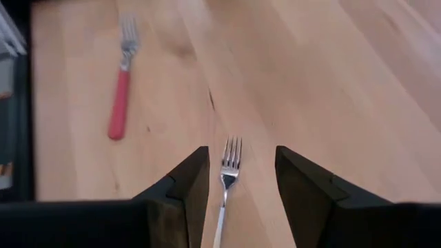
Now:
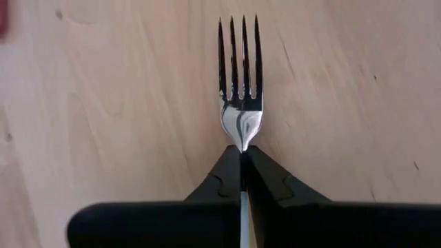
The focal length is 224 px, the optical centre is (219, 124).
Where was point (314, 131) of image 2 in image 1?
[263, 181]
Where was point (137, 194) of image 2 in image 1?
hidden
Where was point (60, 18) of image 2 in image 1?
[149, 131]
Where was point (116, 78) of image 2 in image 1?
[174, 157]
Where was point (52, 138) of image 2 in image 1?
[140, 186]
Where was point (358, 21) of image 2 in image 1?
[278, 134]
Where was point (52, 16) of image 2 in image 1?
[145, 130]
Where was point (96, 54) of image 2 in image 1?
[165, 147]
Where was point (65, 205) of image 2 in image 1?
hidden
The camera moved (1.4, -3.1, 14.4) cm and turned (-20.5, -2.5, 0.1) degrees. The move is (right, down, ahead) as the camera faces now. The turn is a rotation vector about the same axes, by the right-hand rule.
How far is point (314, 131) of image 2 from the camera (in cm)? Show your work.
Same point in image 1: (263, 181)
Lens distortion: small
Corrected for the turn = (263, 181) rotated by (20.5, 2.5, -0.1) degrees = (272, 100)
Shift in x = 272 - 314 = -42 px
Pixels from centre = 272 - 219 = 53 px
Depth = (focal length * move right - pixels from centre * move ahead) / shift = (224 * 1.4 - 53 * 14.4) / (-42) = (313.6 - 763.2) / (-42) = -449.6 / (-42) = 10.7 cm
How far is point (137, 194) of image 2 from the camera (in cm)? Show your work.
Same point in image 1: hidden, so can't triangulate
Estimated depth: about 11.8 cm
